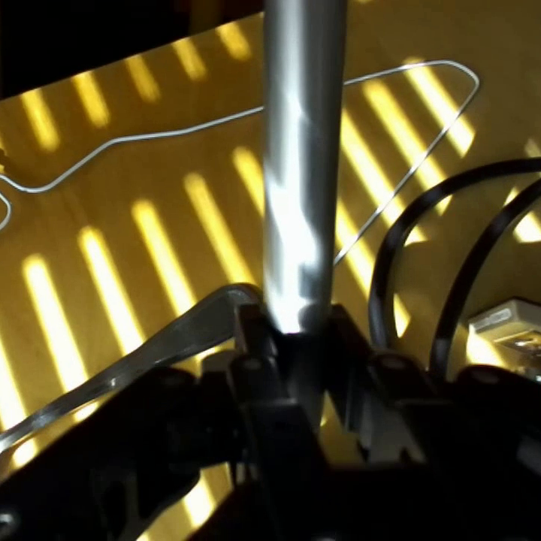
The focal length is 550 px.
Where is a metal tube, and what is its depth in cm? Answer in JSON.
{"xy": [306, 23], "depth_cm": 11.6}
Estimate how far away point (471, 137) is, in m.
0.289
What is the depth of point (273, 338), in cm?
14.8
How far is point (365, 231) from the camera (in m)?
0.267
